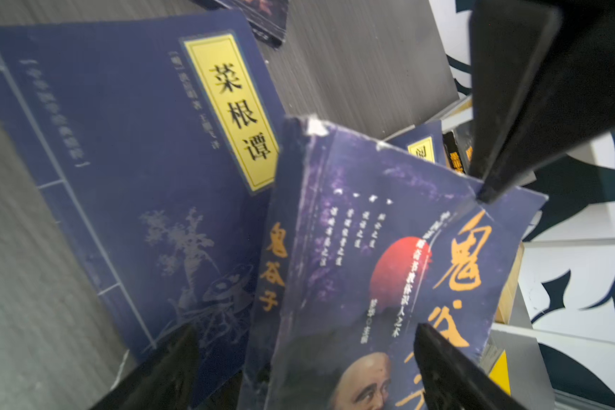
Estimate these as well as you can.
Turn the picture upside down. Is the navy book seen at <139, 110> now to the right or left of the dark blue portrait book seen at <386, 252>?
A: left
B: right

B

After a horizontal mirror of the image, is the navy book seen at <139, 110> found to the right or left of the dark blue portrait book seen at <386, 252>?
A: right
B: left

A

